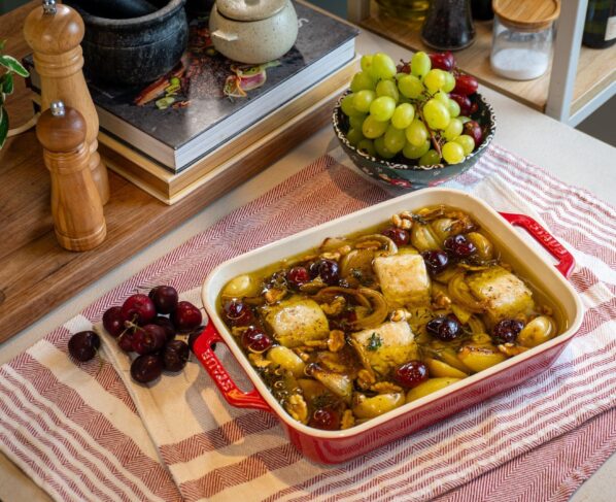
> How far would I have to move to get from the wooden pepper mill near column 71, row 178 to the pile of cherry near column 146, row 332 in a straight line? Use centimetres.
16 centimeters
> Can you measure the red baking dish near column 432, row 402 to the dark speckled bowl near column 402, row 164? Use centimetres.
32 centimeters
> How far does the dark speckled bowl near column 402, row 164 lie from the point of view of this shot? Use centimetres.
141 centimeters
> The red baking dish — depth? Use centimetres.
116 centimeters
